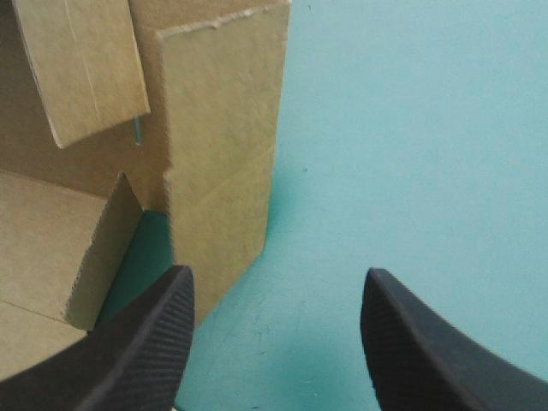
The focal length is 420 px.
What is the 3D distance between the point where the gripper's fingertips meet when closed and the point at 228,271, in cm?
17.3

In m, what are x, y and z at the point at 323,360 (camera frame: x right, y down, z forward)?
(0.035, 0.123, 0.298)

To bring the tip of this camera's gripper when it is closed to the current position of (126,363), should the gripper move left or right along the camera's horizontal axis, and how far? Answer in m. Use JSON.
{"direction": "left", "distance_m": 0.026}

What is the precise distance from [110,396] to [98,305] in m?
0.272

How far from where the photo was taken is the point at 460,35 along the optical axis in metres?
0.391

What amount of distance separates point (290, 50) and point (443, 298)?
25.0 centimetres

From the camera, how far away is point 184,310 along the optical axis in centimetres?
11.0

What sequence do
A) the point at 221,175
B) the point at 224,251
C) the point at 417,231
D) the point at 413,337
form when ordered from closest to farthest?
1. the point at 413,337
2. the point at 221,175
3. the point at 224,251
4. the point at 417,231

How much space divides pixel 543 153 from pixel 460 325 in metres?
0.158

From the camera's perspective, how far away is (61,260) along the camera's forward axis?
13.06 inches

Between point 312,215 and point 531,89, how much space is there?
0.220 meters

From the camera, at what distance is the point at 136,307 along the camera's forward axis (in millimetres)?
93

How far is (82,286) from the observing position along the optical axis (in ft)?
0.922

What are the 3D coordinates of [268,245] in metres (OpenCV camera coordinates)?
(-0.004, 0.047, 0.330)

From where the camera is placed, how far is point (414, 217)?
1.087ft

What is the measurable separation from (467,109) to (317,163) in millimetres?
137

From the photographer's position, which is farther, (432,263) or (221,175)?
(432,263)

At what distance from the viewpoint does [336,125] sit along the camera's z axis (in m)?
0.365

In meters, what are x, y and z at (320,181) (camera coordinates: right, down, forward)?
(0.039, -0.003, 0.347)

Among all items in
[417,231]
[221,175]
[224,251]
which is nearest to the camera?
[221,175]

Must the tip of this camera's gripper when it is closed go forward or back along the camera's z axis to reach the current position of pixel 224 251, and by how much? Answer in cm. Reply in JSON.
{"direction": "forward", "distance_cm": 14.6}

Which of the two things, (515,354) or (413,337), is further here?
(515,354)

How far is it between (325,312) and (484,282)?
0.117 metres

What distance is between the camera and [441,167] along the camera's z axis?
0.345 m

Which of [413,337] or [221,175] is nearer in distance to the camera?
[413,337]

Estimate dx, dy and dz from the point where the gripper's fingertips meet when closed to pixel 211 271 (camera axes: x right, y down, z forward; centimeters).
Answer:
(-4.0, 2.1, 14.2)

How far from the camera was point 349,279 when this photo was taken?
12.47 inches
